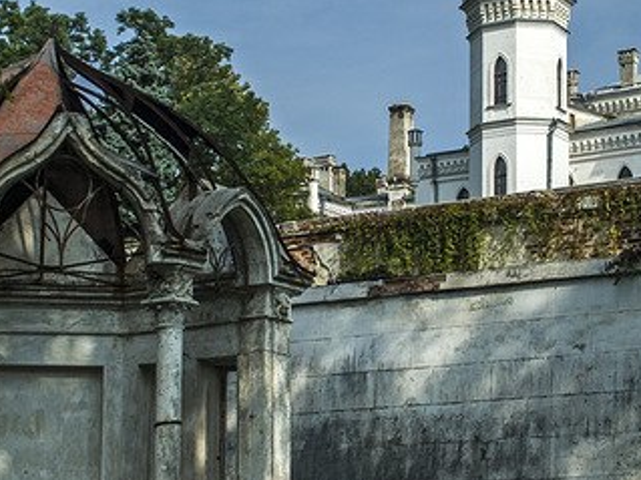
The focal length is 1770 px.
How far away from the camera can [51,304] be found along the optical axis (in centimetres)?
1991

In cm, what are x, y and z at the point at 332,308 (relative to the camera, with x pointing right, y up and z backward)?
(16, -91, -2348)

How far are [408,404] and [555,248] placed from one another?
276 cm

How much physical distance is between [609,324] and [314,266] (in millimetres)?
4466

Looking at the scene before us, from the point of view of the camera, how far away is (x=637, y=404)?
67.8ft

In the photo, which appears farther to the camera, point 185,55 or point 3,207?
point 185,55

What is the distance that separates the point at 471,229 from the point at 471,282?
2.30 feet

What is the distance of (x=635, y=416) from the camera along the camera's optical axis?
20622 millimetres

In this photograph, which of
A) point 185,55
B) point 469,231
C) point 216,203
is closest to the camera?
point 216,203

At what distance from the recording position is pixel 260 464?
18831 mm

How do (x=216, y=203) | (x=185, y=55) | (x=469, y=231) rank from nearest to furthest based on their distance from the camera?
(x=216, y=203) → (x=469, y=231) → (x=185, y=55)

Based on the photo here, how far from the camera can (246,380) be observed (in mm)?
19131

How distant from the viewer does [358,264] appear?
23.6m

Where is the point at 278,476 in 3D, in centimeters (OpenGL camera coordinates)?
(-45, -252, -1890)

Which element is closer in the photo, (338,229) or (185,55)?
(338,229)

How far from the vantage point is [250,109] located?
52.2m

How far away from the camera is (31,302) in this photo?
19870mm

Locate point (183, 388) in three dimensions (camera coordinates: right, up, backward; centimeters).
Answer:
(-156, -170, -2036)

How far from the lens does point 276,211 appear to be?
56.0 meters

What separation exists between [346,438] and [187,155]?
527 centimetres

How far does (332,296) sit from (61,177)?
14.8 ft

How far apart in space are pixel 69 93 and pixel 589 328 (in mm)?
6914
